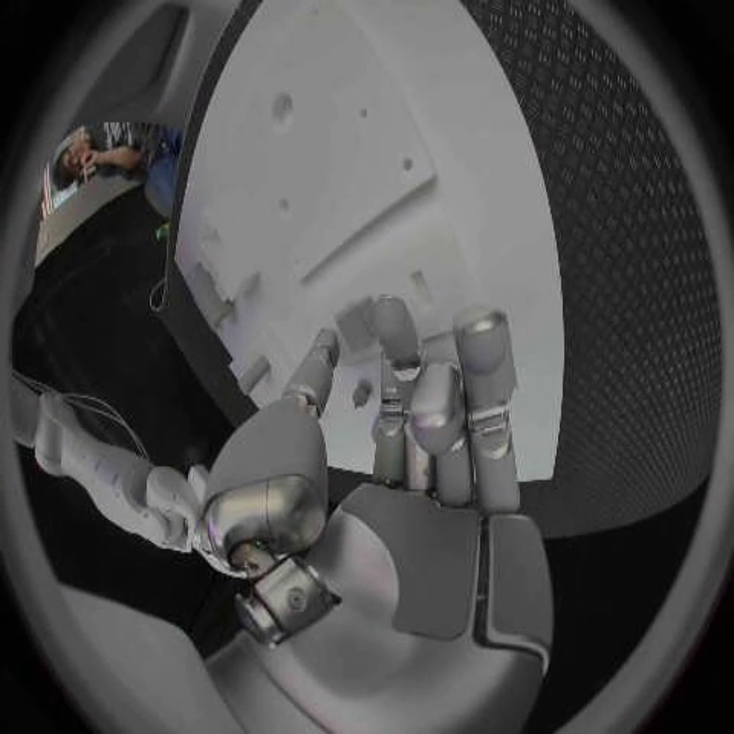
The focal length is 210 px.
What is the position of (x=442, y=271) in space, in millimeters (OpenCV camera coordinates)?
(39, -42, 102)

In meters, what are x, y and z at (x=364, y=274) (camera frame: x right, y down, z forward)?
(-0.004, -0.046, 0.121)

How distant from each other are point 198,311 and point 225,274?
19.4cm

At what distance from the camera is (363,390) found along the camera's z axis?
0.18 m

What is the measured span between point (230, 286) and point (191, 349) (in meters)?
0.37

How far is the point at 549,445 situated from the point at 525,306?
111mm

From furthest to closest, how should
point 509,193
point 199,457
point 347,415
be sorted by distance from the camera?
point 199,457
point 347,415
point 509,193

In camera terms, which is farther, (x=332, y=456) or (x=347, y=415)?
(x=332, y=456)

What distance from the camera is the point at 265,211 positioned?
0.404 feet

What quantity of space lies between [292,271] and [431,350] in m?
0.12

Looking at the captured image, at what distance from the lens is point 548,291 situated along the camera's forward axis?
0.09 metres

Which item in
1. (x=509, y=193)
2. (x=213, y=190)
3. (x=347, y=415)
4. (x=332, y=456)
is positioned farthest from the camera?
(x=332, y=456)

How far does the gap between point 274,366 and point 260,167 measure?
0.519 ft

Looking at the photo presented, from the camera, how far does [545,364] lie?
105 mm

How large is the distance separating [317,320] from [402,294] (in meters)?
0.08

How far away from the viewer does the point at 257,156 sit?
0.10 m

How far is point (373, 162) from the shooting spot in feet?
0.28

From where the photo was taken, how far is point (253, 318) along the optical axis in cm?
20.4

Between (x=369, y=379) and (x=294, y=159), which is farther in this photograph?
(x=369, y=379)

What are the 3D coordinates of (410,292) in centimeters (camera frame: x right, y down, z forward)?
(2.3, -3.6, 11.6)

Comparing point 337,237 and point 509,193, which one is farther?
point 337,237

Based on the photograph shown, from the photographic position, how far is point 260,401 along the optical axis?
11.15 inches

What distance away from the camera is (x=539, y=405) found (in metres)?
0.12
